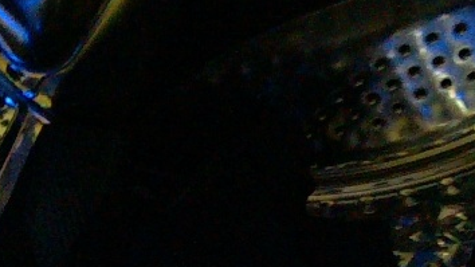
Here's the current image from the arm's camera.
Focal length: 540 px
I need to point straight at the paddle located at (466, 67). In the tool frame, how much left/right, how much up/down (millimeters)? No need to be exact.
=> The gripper should go 176 millimeters to the right and 64 millimeters down.
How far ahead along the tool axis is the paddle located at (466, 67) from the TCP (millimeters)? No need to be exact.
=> About 268 millimeters.
